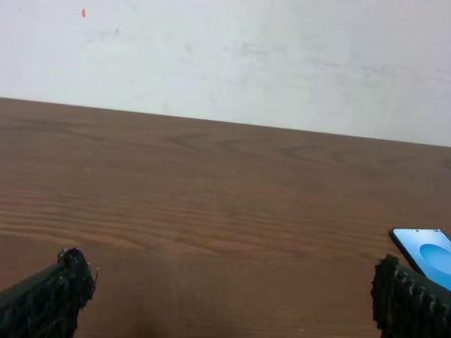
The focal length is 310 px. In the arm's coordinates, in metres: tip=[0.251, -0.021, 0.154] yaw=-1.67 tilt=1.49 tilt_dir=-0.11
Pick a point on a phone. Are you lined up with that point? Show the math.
Phone: pixel (434, 257)
Spot straight below the gripper: below the picture
Gap right in the picture: about 0.254 m
Gap up in the picture: about 0.178 m
Picture right, in the arm's axes = (cos(yaw), sin(yaw)) = (cos(-1.67), sin(-1.67)) = (-0.099, -0.995)
Picture up, in the arm's axes = (-sin(yaw), cos(yaw)) = (0.995, -0.099)
Move = gap right * picture right + gap up * picture up = 0.254 * (-0.099, -0.995) + 0.178 * (0.995, -0.099) = (0.152, -0.270) m
New position = tip + move = (0.251, -0.021) + (0.152, -0.270) = (0.403, -0.291) m
Length of the move = sqrt(0.152^2 + (-0.270)^2) = 0.310 m
Lined up (within 0.02 m)? 0.310 >= 0.02, so no
